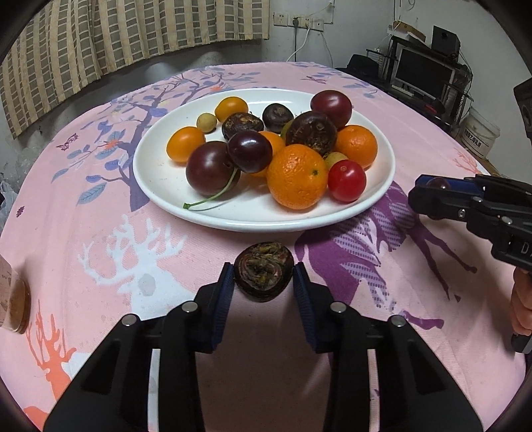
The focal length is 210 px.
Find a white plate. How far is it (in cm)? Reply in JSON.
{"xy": [248, 209], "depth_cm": 15.1}
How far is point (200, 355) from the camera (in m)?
0.093
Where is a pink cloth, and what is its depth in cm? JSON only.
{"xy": [98, 254], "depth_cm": 12.8}
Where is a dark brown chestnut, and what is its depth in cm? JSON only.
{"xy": [263, 269], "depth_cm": 11.1}
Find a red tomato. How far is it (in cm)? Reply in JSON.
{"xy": [346, 182], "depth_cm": 13.0}
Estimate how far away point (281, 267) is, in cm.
11.3
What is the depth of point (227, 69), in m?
0.450
